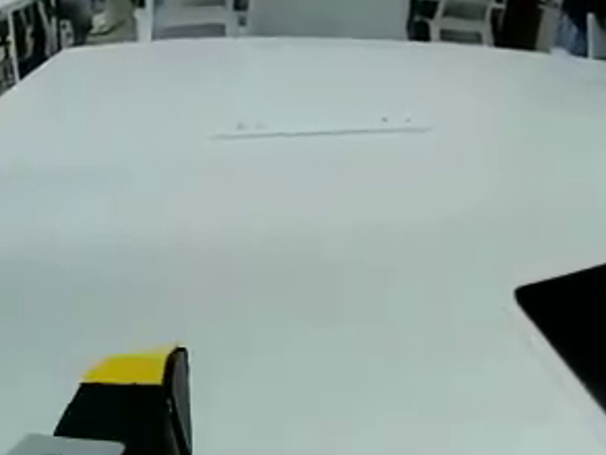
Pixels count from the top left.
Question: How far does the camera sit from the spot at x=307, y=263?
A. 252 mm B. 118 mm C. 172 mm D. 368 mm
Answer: D. 368 mm

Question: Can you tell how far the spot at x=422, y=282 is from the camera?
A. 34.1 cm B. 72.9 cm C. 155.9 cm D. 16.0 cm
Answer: A. 34.1 cm

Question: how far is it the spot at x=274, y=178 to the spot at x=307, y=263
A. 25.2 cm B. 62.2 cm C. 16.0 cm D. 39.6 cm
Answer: C. 16.0 cm

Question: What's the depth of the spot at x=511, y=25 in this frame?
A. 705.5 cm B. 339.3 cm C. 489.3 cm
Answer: B. 339.3 cm

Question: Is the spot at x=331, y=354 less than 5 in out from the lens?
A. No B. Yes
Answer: A. No

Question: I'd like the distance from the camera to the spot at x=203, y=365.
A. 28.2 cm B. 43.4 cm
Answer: A. 28.2 cm

